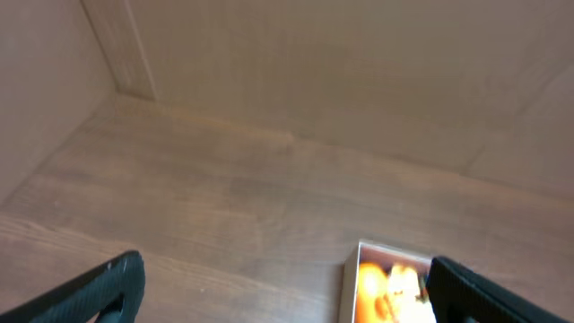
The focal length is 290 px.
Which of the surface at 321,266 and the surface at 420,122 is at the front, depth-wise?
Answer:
The surface at 321,266
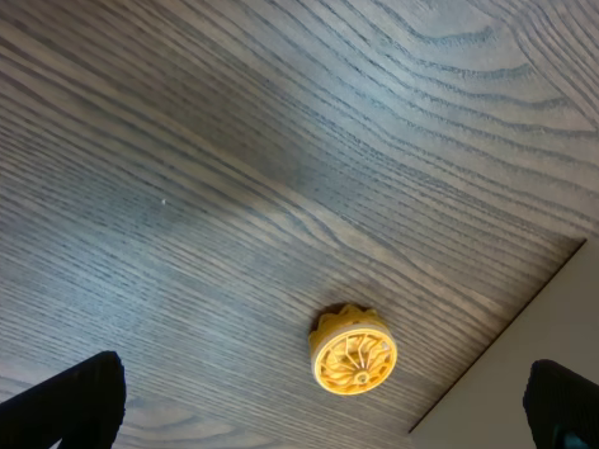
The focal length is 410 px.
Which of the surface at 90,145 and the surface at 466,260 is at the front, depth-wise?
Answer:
The surface at 90,145
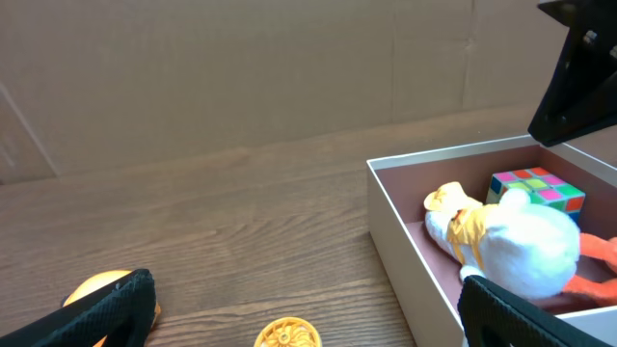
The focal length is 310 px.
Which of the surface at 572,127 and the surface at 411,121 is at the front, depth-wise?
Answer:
The surface at 572,127
